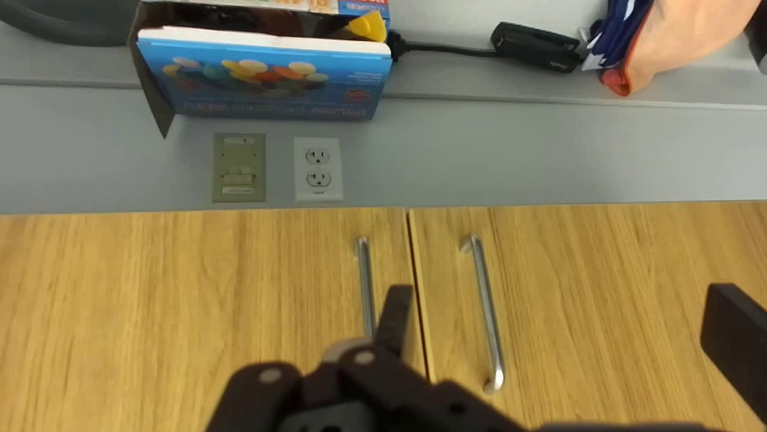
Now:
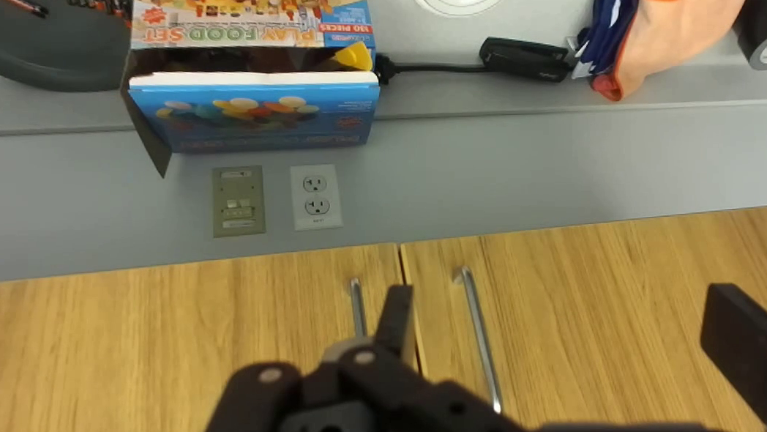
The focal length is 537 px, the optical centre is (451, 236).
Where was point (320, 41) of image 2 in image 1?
[335, 8]
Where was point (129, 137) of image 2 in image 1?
[132, 95]
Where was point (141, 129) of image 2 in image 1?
[146, 86]
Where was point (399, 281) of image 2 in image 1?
[406, 248]
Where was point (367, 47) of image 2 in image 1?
[382, 18]
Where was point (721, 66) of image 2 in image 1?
[730, 70]
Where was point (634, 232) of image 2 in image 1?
[642, 215]
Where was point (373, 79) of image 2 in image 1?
[386, 51]
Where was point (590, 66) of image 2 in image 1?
[601, 58]
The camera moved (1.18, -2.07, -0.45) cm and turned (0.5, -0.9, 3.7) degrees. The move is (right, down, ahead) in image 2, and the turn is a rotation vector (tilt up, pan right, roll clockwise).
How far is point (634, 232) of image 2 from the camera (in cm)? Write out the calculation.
Match in image 1: (642, 215)
Lens distortion: small
Corrected for the turn = (642, 215) rotated by (-0.5, 0.9, -3.7) degrees = (650, 207)
Shift in y = 207 − 232 = -25 px
Pixels from centre = 207 − 236 = -29 px
Depth = (focal length × move down − pixels from centre × move ahead) / shift = (537 × (-2.07) − (-29) × (-0.45)) / (-25) = (-1111.59 − 13.05) / (-25) = -1124.64 / (-25) = 45.0 cm
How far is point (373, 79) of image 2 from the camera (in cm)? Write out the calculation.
Match in image 1: (386, 51)
Lens distortion: small
Corrected for the turn = (386, 51) rotated by (-0.5, 0.9, -3.7) degrees = (383, 61)
Shift in y = 61 − 79 = -18 px
Pixels from centre = 61 − 236 = -175 px
Depth = (focal length × move down − pixels from centre × move ahead) / shift = (537 × (-2.07) − (-175) × (-0.45)) / (-18) = (-1111.59 − 78.75) / (-18) = -1190.34 / (-18) = 66.1 cm
